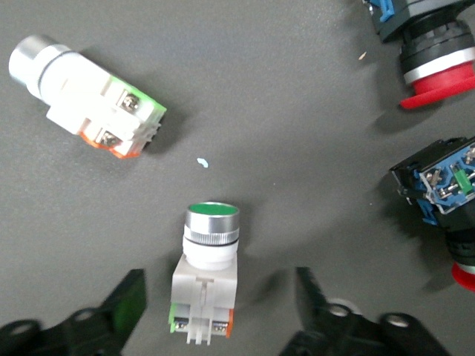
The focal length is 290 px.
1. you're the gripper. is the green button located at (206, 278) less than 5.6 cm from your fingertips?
Yes.
